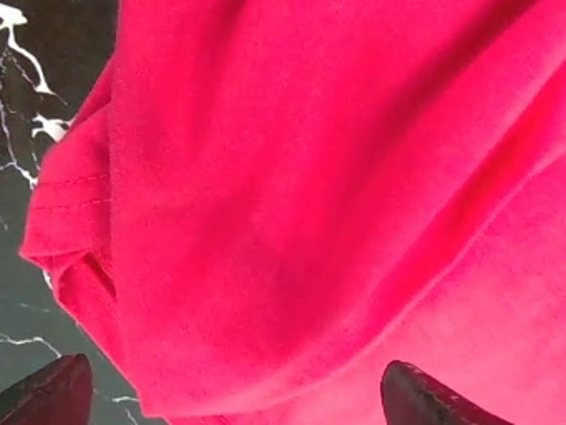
How far is the cloth at pixel column 450, row 131 from the end of the gripper fingers, in centimeters?

Around 7.1 cm.

